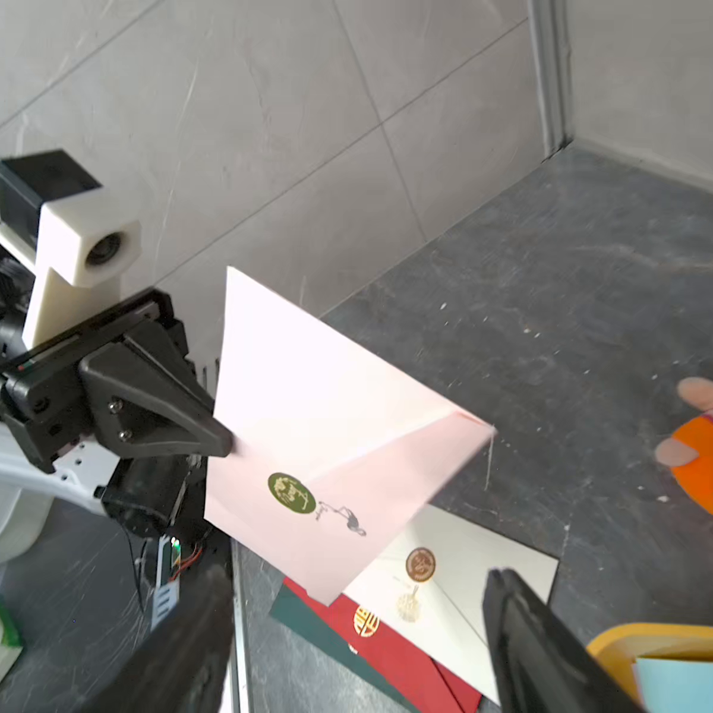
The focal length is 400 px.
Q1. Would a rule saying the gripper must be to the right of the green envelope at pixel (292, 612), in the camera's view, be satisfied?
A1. Yes

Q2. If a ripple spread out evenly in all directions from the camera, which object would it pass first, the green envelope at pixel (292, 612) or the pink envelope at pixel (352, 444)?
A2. The pink envelope

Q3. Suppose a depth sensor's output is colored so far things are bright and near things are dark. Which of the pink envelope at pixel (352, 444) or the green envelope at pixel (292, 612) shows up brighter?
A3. The green envelope

